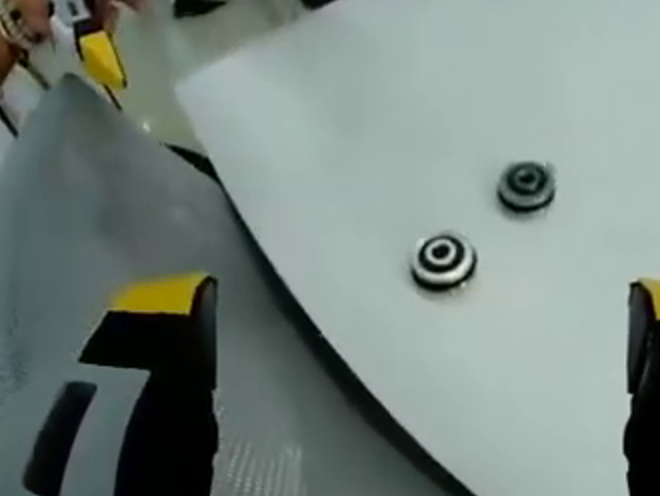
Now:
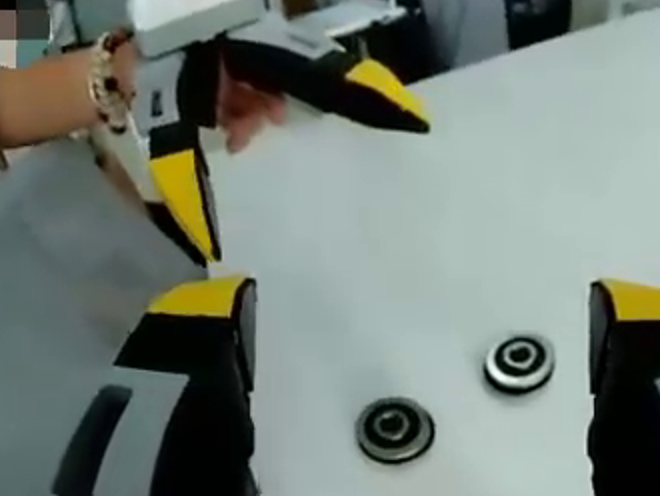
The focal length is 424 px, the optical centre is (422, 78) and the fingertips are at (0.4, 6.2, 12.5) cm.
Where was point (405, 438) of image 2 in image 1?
[453, 262]
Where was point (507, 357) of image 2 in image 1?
[516, 181]
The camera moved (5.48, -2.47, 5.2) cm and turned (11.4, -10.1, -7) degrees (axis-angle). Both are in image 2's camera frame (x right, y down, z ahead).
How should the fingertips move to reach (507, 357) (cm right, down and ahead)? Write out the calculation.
In image 1: (516, 181)
Lens distortion: too large to triangulate
Depth by eye ≈ 20.8 cm
Right of the camera ≈ 5.0 cm
Down from the camera ≈ 16.5 cm
Offset = (right, down, depth) - fingertips = (5.0, 16.5, 20.8) - (0.4, 6.2, 12.5) = (4.6, 10.3, 8.3) cm
Between the fingers? no
